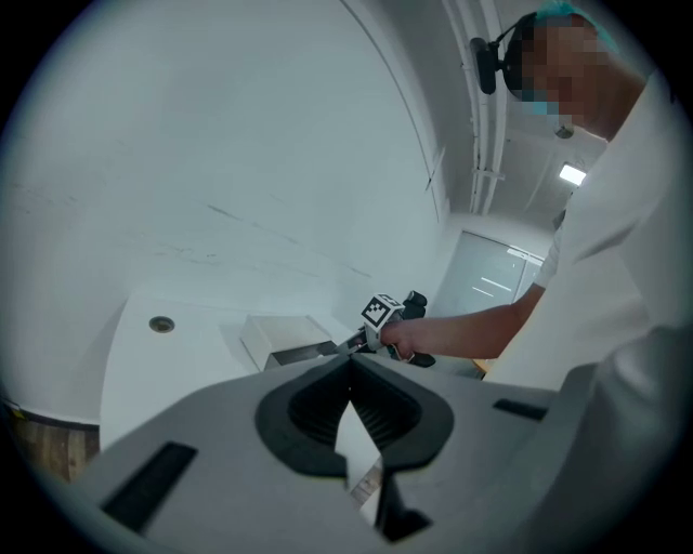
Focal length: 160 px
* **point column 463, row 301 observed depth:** 6.3 feet.
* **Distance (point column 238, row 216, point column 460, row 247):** 8.3 feet.
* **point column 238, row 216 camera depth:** 1.3 feet.
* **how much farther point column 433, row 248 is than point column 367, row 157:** 4.7 feet.
